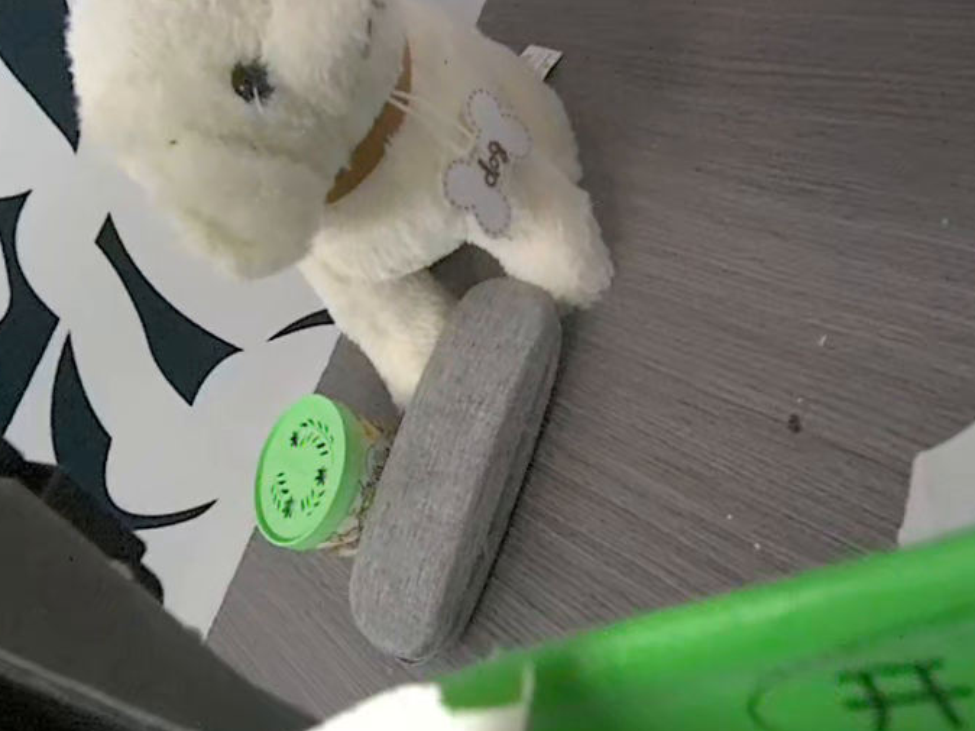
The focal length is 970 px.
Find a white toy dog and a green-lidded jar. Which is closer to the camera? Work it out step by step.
White toy dog: pixel (326, 125), depth ≈ 33.3 cm
Green-lidded jar: pixel (317, 474), depth ≈ 44.2 cm
Comparison: 33.3 < 44.2
Closer: white toy dog
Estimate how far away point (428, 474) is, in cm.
41.0
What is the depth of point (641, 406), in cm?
39.5
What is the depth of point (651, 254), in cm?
41.4
